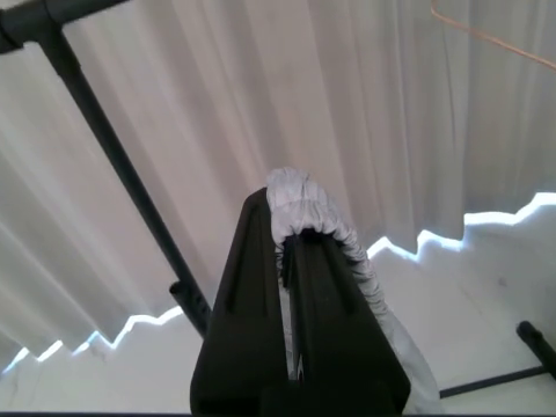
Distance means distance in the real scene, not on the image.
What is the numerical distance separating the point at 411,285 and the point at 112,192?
1049 mm

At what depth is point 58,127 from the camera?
982mm

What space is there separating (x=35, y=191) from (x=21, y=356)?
0.831 metres

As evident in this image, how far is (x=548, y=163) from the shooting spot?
138.1cm

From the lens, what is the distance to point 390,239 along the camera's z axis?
1.467 meters

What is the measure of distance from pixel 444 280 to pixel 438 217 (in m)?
0.231

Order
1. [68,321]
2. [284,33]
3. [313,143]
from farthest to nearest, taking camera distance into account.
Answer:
[68,321], [313,143], [284,33]

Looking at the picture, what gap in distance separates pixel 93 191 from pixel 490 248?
1.359 m

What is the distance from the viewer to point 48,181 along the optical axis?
106.8cm

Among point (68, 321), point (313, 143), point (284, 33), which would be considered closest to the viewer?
point (284, 33)

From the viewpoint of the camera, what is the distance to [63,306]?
53.11 inches

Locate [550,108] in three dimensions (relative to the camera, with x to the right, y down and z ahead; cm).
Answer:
(84.6, -31.3, 124.5)

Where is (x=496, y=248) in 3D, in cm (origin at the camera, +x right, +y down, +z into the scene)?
(75.7, 13.9, 137.7)

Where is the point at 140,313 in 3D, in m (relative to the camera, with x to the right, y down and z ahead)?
(-0.567, 0.431, 1.493)

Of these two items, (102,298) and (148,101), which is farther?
(102,298)

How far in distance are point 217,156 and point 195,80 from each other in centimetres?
24.0

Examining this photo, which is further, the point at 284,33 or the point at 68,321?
the point at 68,321

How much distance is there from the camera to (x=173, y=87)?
98.9cm

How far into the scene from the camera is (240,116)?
107.1cm

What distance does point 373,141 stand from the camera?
1212mm

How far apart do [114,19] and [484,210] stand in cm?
138.2

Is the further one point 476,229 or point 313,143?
point 476,229

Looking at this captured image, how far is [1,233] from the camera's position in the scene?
1.128 meters
